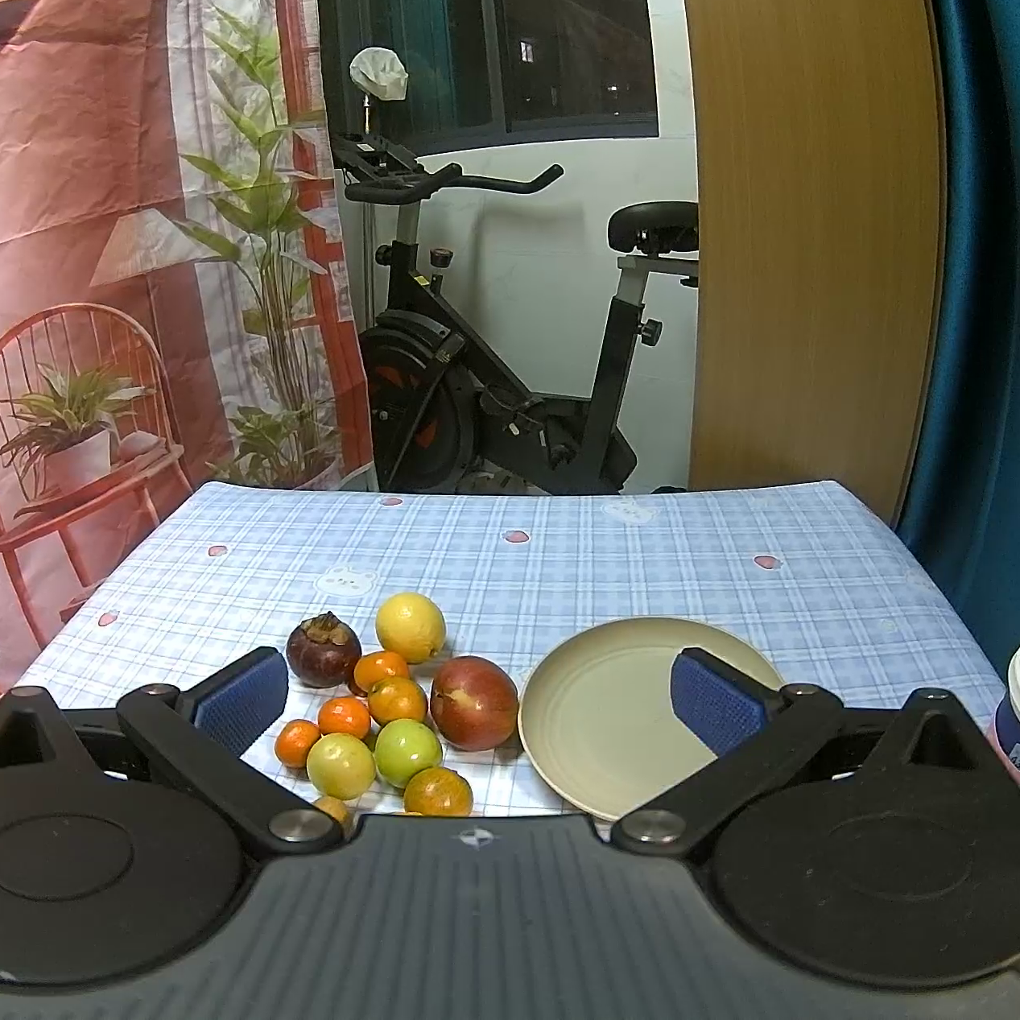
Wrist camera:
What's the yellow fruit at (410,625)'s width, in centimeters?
about 6.0 cm

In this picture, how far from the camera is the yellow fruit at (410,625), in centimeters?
about 47.2 cm

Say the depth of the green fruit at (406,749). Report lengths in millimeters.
about 374 mm

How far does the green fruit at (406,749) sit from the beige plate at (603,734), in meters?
about 0.143 m

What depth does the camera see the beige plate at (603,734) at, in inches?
about 16.1 in

